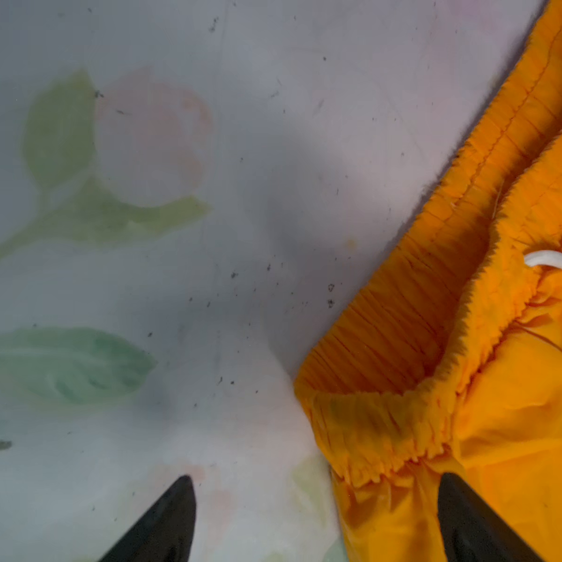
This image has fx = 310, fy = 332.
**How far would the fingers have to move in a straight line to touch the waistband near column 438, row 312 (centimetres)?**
9.2 centimetres

